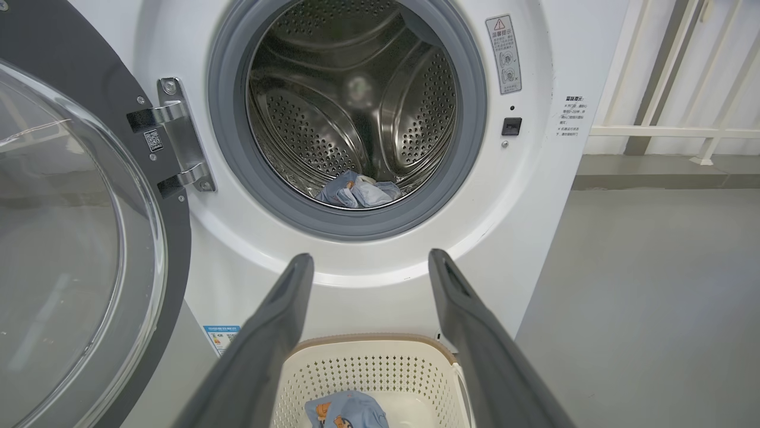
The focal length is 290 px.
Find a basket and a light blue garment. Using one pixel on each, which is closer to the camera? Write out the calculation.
Basket: at (399, 367), depth ~ 48.7 cm
Light blue garment: at (354, 412), depth ~ 41.6 cm
Compare the depths: 41.6 < 48.7
Closer to the camera: light blue garment
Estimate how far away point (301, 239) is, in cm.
42.6
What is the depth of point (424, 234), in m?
0.429
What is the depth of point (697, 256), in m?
0.809
